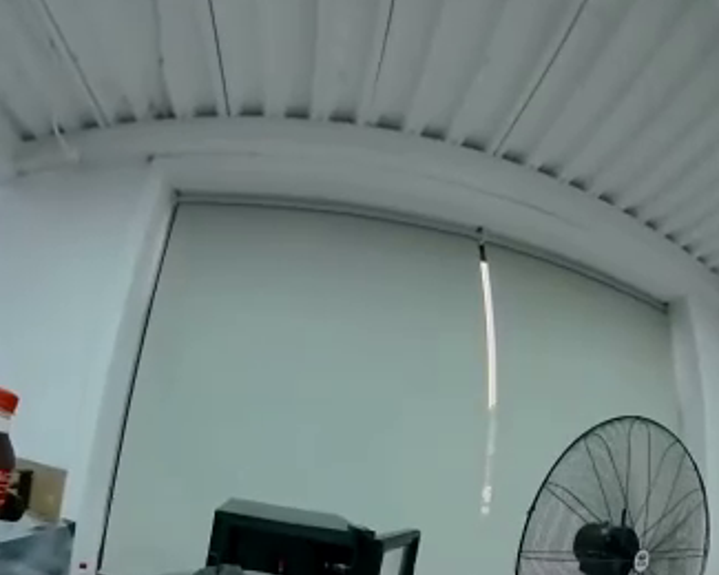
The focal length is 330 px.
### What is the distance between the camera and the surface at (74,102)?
134.5 centimeters

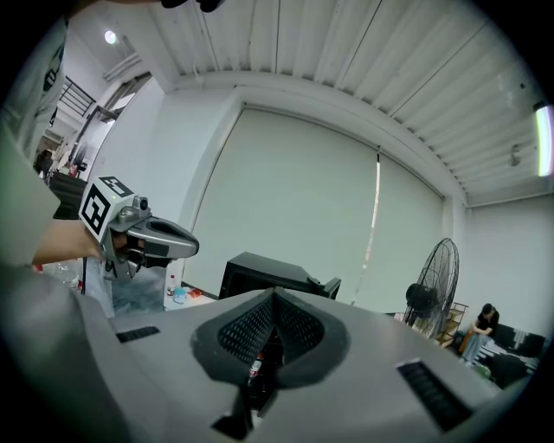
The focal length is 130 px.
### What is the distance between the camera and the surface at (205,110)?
94.3 centimeters

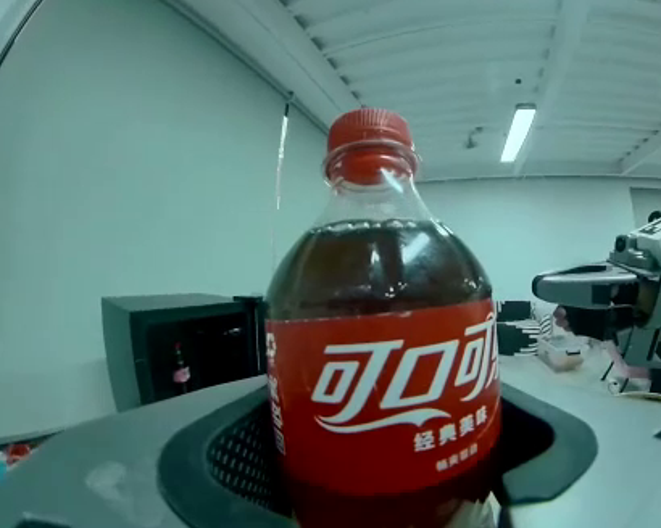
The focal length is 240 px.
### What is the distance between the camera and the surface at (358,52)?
146.4 centimeters

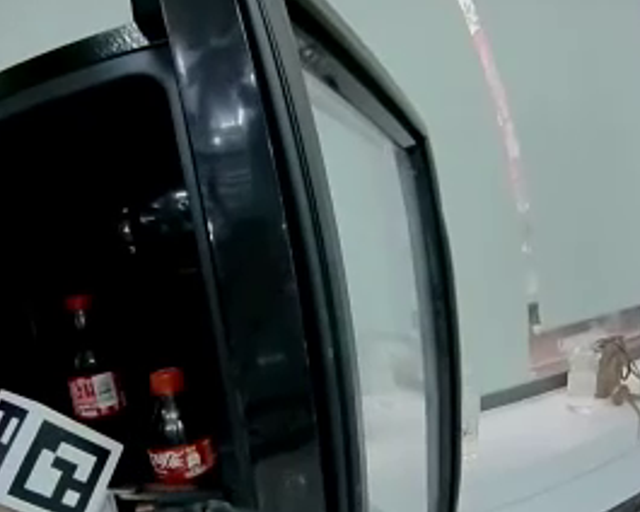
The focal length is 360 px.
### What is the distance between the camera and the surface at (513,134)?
95.2 centimeters

